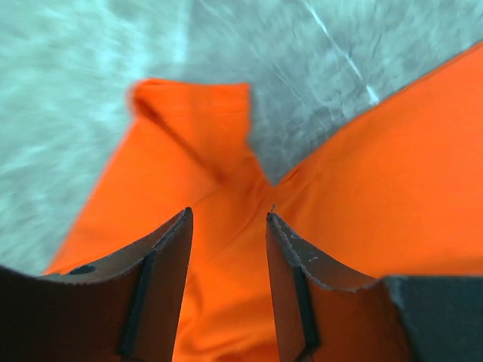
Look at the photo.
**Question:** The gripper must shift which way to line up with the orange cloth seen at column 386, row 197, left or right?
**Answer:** right

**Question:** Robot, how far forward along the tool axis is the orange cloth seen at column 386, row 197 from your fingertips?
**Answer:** approximately 37 millimetres

